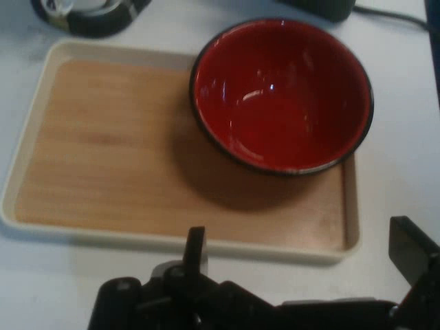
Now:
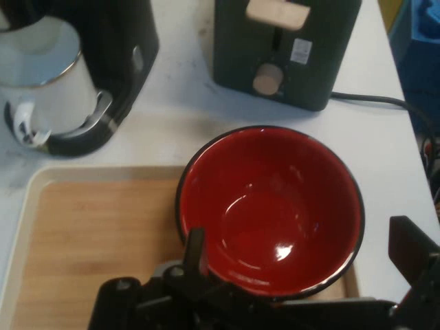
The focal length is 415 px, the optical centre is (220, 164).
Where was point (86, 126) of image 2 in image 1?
[107, 7]
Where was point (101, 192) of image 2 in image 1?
[117, 73]
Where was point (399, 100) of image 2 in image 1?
[421, 20]
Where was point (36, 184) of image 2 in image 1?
[54, 57]
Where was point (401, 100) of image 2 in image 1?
[422, 20]
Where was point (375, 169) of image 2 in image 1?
[388, 82]
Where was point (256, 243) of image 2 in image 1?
[264, 135]
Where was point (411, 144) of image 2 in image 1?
[428, 62]
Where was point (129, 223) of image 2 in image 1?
[143, 105]
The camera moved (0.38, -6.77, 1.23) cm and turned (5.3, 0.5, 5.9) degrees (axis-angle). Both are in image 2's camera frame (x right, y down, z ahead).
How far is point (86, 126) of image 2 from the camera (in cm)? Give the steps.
Match in image 1: (107, 7)
Lens distortion: small
Corrected for the turn = (107, 7) rotated by (-5.3, -0.5, -5.9) degrees = (93, 61)
Disparity in y = 61 − 126 = -65 px
Pixels from centre = 61 − 164 = -103 px
Depth = (focal length × move down − pixels from centre × move ahead) / disparity = (415 × (-6.77) − (-103) × 1.23) / (-65) = (-2809.55 − (-126.69)) / (-65) = -2682.86 / (-65) = 41.3 cm
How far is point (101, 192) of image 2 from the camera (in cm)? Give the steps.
Match in image 1: (117, 73)
Lens distortion: small
Corrected for the turn = (117, 73) rotated by (-5.3, -0.5, -5.9) degrees = (108, 123)
Disparity in y = 123 − 192 = -69 px
Pixels from centre = 123 − 164 = -41 px
Depth = (focal length × move down − pixels from centre × move ahead) / disparity = (415 × (-6.77) − (-41) × 1.23) / (-69) = (-2809.55 − (-50.43)) / (-69) = -2759.12 / (-69) = 40.0 cm
